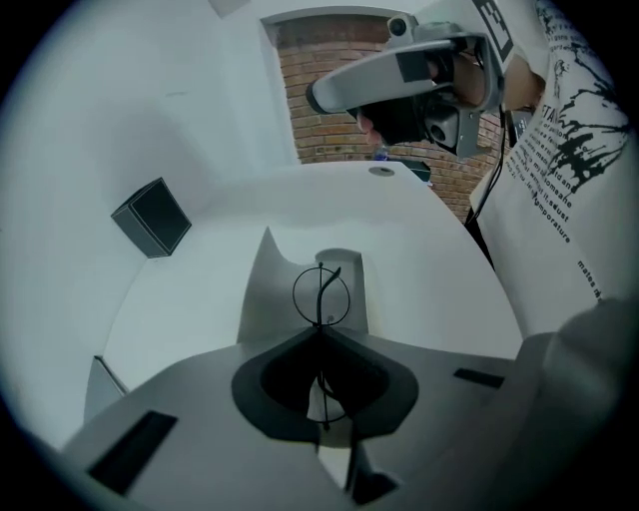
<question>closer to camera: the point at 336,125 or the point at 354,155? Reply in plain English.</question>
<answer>Looking at the point at 336,125 and the point at 354,155, the camera sits closer to the point at 336,125.</answer>
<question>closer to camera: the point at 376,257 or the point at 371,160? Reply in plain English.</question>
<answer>Looking at the point at 376,257 and the point at 371,160, the camera sits closer to the point at 376,257.</answer>
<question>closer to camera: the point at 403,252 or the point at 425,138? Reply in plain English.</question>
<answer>Looking at the point at 403,252 and the point at 425,138, the camera sits closer to the point at 425,138.</answer>
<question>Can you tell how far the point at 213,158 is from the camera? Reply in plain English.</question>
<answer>The photo places the point at 213,158 at a depth of 40.3 cm.</answer>
